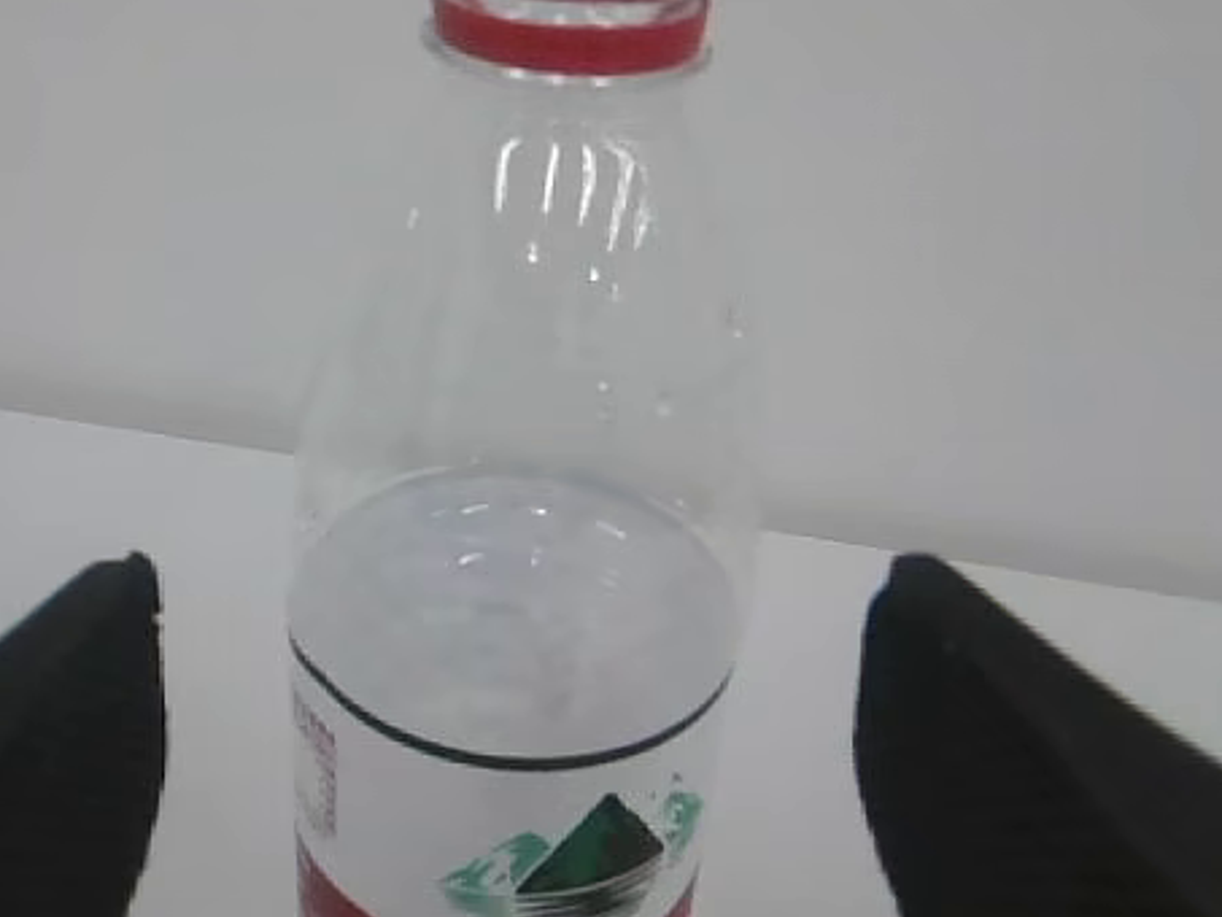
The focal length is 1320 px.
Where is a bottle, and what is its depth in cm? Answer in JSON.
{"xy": [524, 627], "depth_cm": 16.0}
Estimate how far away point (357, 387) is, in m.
0.459
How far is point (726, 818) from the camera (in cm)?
32.3
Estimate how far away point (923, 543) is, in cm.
44.6
